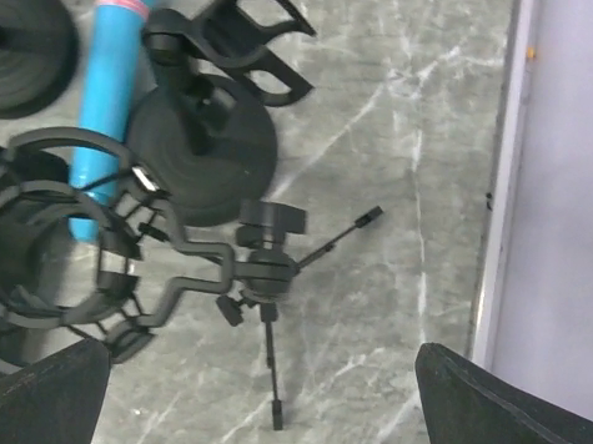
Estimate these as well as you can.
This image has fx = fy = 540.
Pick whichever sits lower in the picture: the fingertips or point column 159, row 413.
Point column 159, row 413.

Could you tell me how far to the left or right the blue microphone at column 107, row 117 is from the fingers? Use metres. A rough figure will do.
0.12 metres left.

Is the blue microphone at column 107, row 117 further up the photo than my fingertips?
Yes.

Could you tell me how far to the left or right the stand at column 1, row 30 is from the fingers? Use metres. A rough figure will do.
0.20 metres left.

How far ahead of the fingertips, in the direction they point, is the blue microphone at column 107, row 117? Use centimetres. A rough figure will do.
26 centimetres.

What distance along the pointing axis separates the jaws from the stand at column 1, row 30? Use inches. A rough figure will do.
12 inches.

